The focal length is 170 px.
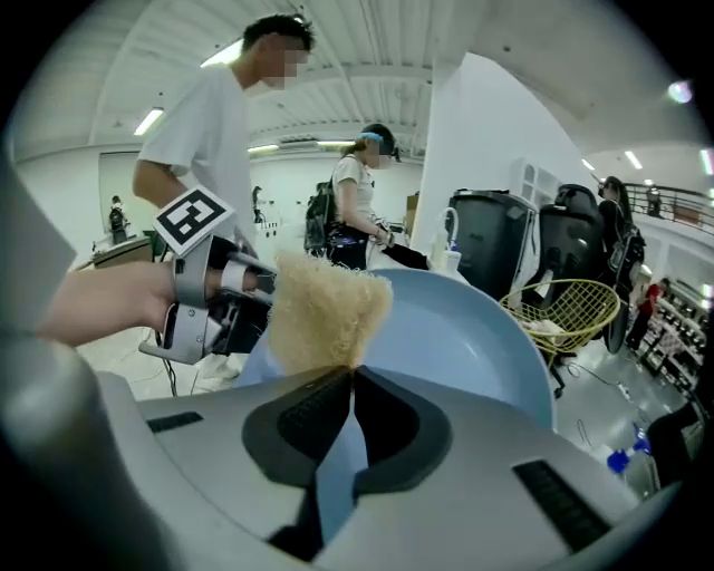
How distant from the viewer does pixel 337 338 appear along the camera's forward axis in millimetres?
107

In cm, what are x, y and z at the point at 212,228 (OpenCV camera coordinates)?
(-12.0, -4.7, 11.3)

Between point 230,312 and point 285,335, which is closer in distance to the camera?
point 285,335

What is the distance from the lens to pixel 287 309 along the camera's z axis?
4.49 inches

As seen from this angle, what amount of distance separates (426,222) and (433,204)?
6.86 inches

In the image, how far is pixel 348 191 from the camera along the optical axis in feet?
2.79

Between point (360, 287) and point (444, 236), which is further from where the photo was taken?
point (444, 236)

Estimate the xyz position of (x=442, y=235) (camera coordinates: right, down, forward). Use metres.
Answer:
(0.553, -0.308, 0.984)

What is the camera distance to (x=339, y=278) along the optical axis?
0.10 m

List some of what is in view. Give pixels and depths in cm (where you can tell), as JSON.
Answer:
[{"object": "plate", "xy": [469, 336]}, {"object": "sponge", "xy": [325, 307], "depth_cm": 10.5}]

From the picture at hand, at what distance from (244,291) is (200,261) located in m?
0.05

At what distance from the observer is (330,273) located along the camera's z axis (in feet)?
0.34

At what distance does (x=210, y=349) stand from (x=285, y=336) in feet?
0.24

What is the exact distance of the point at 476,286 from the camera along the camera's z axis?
105.5 cm

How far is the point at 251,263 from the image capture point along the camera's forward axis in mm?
138

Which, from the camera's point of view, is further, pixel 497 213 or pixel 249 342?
pixel 497 213

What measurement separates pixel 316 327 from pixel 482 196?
1335 millimetres

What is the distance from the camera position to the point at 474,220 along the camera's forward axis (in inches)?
40.04
